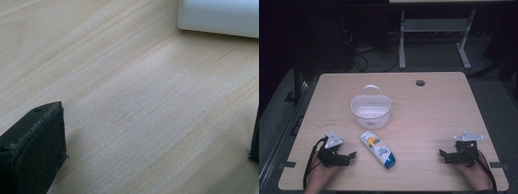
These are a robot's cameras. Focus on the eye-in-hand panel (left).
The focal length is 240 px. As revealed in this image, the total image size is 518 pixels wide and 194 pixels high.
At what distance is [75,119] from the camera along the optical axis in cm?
11.1

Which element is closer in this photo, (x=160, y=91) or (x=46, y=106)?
(x=46, y=106)

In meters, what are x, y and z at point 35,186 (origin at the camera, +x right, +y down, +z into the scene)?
(-0.027, 0.026, 0.070)

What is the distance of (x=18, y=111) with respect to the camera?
4.47 inches

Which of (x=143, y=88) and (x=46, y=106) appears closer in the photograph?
(x=46, y=106)

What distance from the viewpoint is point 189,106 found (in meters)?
0.11

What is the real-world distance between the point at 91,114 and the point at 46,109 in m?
0.03

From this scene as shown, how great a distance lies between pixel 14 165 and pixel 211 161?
0.07 metres

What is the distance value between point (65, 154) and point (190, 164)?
0.05 m

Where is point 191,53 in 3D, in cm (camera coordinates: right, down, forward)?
(3.3, -2.3, 12.8)

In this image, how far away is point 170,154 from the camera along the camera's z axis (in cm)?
10.2

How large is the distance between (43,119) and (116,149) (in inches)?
1.50

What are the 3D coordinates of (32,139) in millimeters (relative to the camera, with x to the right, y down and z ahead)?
(-27, 12, 68)

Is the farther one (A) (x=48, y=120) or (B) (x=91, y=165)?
(B) (x=91, y=165)

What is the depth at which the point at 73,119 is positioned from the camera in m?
0.11

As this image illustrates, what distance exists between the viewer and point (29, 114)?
0.08m

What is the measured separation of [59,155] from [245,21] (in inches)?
4.04

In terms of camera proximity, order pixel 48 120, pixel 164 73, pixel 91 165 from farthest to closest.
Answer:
1. pixel 164 73
2. pixel 91 165
3. pixel 48 120

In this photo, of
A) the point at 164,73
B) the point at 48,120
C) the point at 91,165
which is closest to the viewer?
the point at 48,120

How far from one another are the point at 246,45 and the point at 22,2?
13.6cm

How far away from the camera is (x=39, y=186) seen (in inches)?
2.82

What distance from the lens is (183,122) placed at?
0.11 m

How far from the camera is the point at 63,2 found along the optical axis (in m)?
0.15
